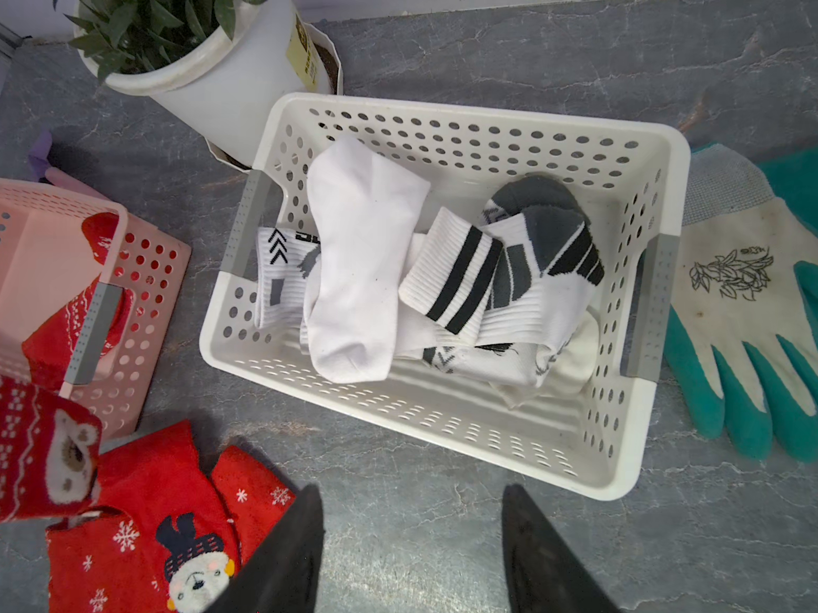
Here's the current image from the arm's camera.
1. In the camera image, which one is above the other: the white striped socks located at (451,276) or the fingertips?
the white striped socks located at (451,276)
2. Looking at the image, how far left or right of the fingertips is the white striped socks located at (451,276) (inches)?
right by 1.1 in
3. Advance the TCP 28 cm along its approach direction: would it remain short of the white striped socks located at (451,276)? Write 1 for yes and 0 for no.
0
